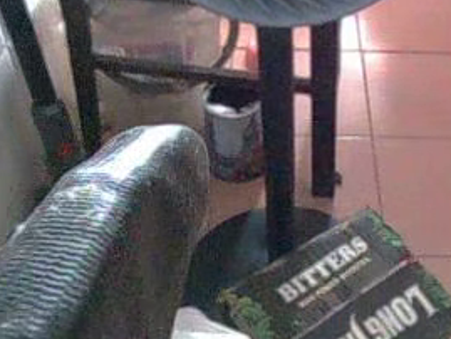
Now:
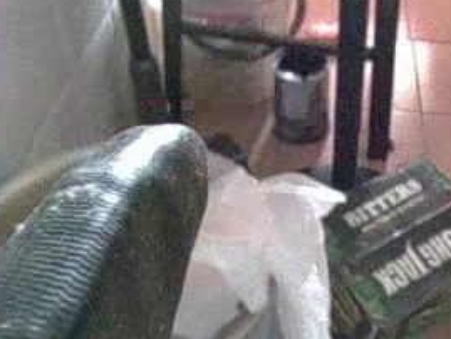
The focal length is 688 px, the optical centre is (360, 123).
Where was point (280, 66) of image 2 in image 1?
[210, 99]
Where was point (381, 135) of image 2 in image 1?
[327, 167]
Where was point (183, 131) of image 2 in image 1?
on the gripper
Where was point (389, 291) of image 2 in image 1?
out of view
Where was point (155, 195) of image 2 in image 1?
on the gripper
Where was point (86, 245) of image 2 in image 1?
on the gripper
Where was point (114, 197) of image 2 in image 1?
on the gripper
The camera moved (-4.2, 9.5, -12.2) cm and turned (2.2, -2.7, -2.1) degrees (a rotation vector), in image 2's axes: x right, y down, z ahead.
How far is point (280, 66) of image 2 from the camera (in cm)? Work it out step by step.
Match in image 1: (210, 99)
Lens distortion: small
Corrected for the turn = (210, 99) rotated by (-2.2, 2.7, 2.1) degrees = (244, 121)
Shift in y = 121 - 66 = 55 px
Pixels from centre = 121 - 123 = -2 px
Depth = (focal length × move down - pixels from centre × move ahead) / shift = (688 × 9.5 - (-2) × (-12.2)) / 55 = (6536 - 24.4) / 55 = 6511.6 / 55 = 118.4 cm
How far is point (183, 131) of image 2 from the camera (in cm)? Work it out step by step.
Match in image 1: it moves with the camera, so can't triangulate
Estimated depth ≈ 9.8 cm
